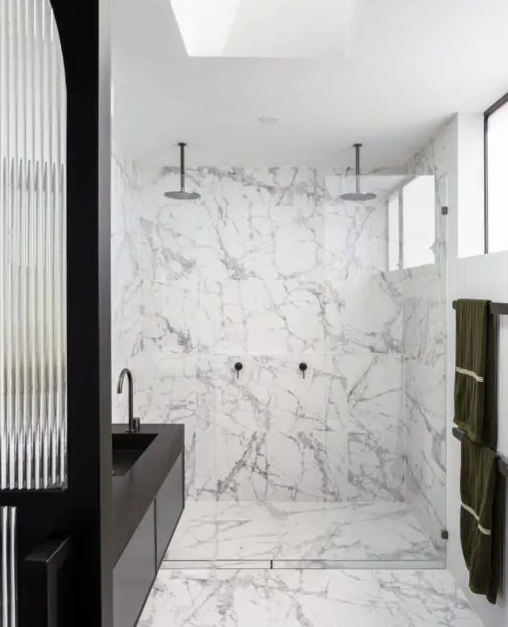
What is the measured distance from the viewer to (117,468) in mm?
2335

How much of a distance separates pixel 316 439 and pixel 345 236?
124 cm

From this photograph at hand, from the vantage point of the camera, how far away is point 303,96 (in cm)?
263

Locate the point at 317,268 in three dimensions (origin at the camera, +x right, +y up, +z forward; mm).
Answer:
(384, 269, 3423)

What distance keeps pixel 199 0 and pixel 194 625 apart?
8.58 feet

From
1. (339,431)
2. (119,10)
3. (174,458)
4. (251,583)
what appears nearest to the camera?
(119,10)

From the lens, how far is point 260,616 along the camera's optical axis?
256 centimetres

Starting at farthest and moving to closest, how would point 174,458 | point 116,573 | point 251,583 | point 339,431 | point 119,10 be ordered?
point 339,431 > point 251,583 > point 174,458 > point 119,10 > point 116,573

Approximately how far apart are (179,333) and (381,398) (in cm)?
133

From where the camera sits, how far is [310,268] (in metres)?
3.44

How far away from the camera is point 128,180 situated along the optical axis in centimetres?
346

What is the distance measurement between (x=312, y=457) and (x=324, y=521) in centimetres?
38

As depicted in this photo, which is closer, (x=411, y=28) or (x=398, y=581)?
(x=411, y=28)

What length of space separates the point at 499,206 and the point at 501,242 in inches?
7.1

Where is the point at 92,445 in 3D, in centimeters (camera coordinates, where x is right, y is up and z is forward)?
(-22, -18, 80)

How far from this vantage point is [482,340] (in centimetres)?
235

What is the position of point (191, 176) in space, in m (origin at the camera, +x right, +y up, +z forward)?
(-0.39, 0.86, 3.61)

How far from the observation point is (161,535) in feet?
6.86

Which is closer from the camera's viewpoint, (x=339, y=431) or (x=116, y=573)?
(x=116, y=573)

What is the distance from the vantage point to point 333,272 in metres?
3.38

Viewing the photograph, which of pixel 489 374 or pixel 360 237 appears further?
pixel 360 237

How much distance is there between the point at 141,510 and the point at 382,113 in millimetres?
2200

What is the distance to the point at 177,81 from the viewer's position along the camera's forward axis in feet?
8.13
